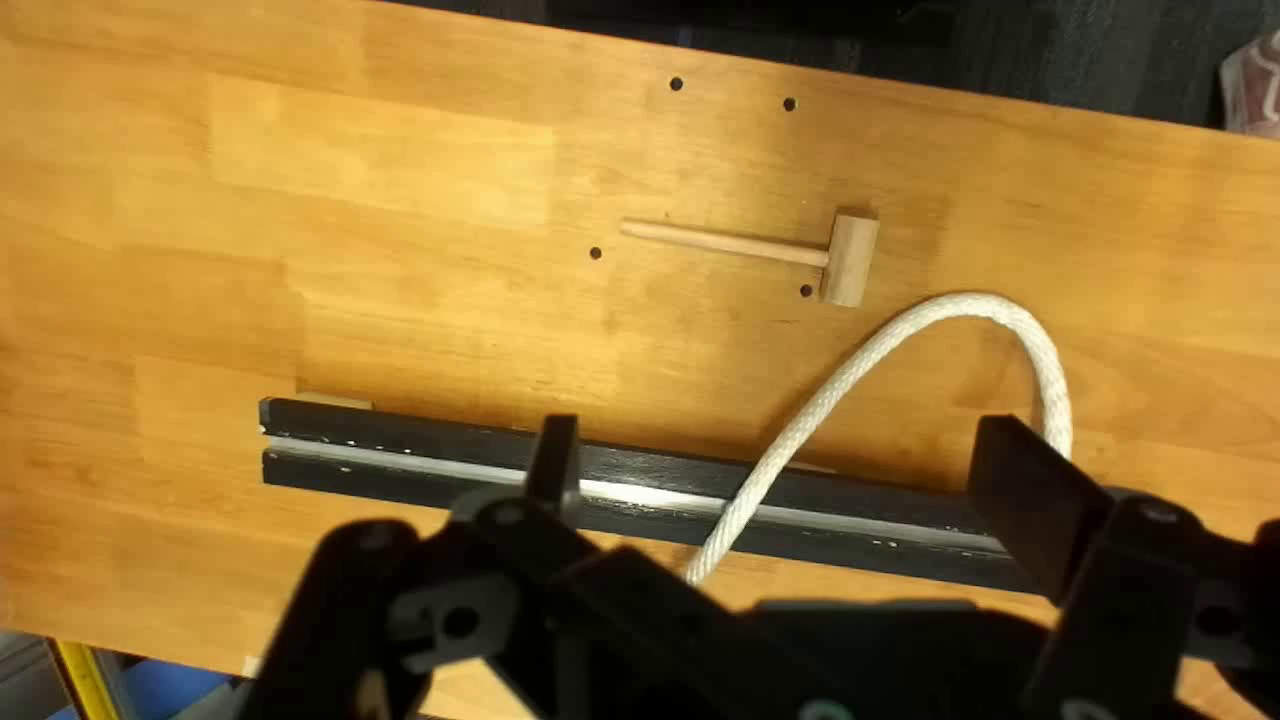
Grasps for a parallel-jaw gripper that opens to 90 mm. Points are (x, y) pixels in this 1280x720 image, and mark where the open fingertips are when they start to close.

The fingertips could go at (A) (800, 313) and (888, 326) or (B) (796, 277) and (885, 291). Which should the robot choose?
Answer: B

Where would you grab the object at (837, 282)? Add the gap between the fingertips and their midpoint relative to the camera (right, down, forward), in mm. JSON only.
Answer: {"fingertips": [[794, 251], [881, 264]], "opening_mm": 63, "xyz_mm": [141, -77, 533]}

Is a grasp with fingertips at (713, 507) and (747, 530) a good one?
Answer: Yes

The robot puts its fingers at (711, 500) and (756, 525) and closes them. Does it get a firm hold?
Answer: Yes

